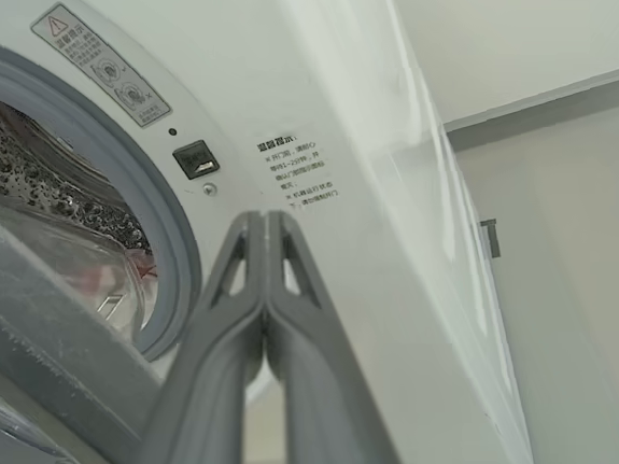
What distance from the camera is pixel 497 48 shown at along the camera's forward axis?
2.657 ft

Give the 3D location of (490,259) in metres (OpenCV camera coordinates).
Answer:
(0.238, 0.037, 0.735)

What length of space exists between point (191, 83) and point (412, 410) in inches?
10.82

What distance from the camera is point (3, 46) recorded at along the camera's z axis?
0.831 feet

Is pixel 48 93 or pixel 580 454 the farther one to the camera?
pixel 580 454

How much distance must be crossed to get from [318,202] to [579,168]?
2.208 ft

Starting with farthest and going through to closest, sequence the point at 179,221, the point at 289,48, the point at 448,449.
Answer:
the point at 448,449
the point at 179,221
the point at 289,48

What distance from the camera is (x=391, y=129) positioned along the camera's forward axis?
333mm

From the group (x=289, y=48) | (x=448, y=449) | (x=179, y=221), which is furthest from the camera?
(x=448, y=449)

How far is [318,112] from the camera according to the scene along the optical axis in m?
0.245

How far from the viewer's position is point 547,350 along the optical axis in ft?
2.009

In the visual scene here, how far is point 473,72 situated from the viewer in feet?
2.754

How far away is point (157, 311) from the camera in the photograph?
0.366 metres

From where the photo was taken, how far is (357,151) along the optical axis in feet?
0.843

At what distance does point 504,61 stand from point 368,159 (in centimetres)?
65.8

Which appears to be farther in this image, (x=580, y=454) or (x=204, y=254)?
(x=580, y=454)

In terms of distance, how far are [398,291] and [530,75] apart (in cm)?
65.3

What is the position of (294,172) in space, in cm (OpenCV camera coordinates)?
(-0.8, -3.0, 26.5)

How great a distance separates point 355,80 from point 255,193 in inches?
3.05

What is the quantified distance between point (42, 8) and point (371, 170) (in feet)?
0.583

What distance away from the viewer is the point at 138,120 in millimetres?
272

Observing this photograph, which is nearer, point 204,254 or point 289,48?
point 289,48

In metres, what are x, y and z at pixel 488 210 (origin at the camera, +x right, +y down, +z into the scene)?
(0.266, -0.033, 0.827)
